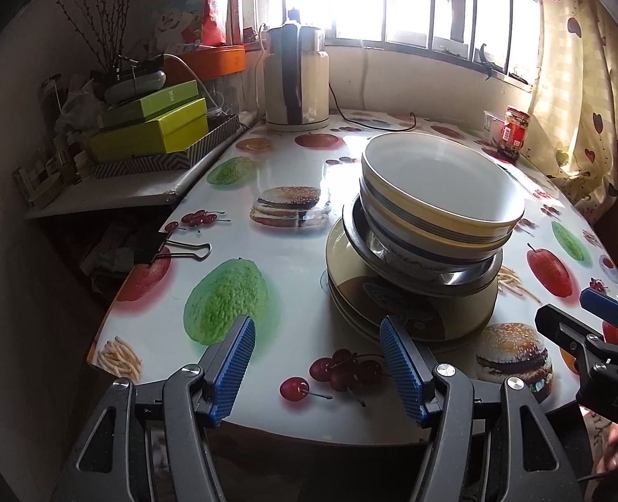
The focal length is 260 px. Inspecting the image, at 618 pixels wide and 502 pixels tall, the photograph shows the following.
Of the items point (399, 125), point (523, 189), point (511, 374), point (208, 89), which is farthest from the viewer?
point (399, 125)

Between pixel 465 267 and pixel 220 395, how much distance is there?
0.449ft

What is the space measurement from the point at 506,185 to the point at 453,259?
0.078 metres

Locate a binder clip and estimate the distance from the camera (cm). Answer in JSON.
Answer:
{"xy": [168, 247], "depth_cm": 25.5}

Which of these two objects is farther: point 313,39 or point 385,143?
point 313,39

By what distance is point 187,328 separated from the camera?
0.185 meters

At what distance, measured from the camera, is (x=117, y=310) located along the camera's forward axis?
19.3cm

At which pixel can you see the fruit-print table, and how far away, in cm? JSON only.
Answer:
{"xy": [284, 309], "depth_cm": 19.9}

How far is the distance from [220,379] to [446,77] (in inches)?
33.65

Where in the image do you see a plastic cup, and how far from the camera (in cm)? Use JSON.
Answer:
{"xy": [492, 123], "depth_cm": 47.8}

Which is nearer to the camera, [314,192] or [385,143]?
[385,143]

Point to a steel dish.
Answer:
(461, 273)

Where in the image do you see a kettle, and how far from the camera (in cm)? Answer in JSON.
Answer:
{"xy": [294, 73], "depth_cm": 36.4}

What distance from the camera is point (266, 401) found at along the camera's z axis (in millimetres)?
145

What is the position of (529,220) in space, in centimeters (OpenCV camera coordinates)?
(33.9, -5.0, 27.9)

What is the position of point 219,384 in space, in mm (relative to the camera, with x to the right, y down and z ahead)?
(-29, 43, 70)

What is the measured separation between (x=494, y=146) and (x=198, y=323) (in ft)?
2.471

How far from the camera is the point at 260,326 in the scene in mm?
188

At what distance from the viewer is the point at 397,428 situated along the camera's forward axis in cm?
12.7

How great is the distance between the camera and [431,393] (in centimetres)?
6.4

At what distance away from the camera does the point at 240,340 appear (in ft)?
0.318

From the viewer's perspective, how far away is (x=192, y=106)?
0.405 m

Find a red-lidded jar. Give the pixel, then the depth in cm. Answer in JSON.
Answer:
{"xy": [514, 133], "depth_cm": 40.7}
